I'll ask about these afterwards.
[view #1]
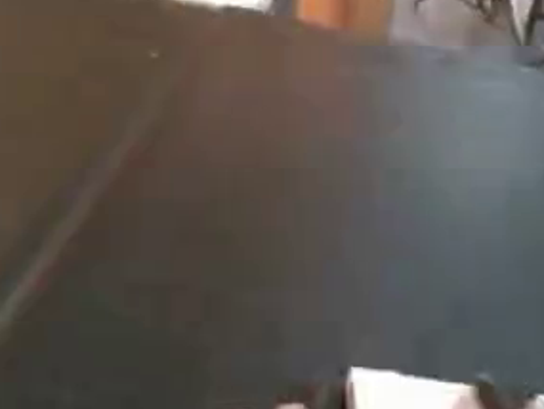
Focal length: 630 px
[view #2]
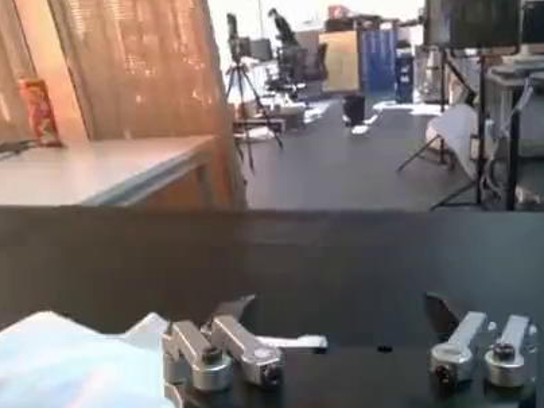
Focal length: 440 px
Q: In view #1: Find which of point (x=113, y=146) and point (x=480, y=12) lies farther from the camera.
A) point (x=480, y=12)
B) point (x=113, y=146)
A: A) point (x=480, y=12)
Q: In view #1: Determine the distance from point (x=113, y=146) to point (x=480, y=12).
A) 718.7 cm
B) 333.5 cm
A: B) 333.5 cm
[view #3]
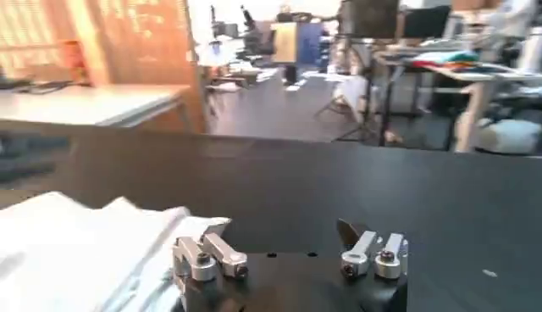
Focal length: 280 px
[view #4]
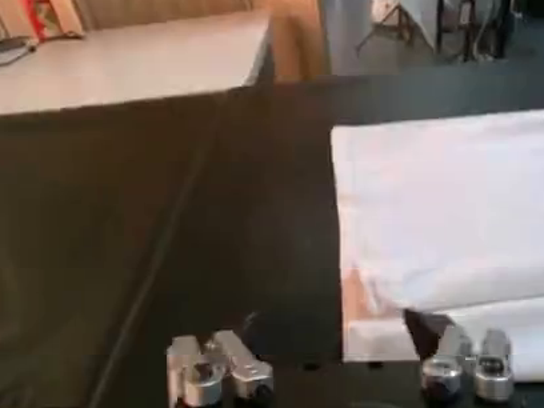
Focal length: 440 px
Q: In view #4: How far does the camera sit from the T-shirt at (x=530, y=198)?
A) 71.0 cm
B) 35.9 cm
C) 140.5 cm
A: B) 35.9 cm
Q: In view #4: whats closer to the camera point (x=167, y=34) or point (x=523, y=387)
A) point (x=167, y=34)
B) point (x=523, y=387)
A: B) point (x=523, y=387)
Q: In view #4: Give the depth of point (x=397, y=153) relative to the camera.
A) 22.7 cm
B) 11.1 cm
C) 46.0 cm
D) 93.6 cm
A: C) 46.0 cm
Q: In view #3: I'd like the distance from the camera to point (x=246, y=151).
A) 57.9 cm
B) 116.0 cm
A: A) 57.9 cm
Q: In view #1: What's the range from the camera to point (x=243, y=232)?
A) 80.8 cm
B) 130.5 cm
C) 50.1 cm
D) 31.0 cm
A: D) 31.0 cm
